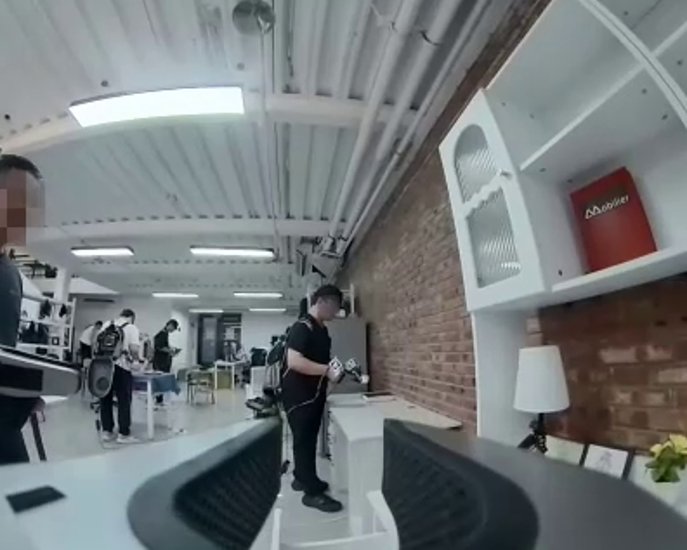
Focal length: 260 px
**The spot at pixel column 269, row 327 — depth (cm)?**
474.6 cm.

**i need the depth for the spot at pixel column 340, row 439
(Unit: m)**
Maybe 1.853 m.

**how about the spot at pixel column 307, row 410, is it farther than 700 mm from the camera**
yes

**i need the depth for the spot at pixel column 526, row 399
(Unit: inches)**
About 23.2 in.

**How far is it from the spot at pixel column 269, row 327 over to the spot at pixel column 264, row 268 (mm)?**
Straight line: 1144 mm.

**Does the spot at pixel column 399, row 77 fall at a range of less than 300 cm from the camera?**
yes

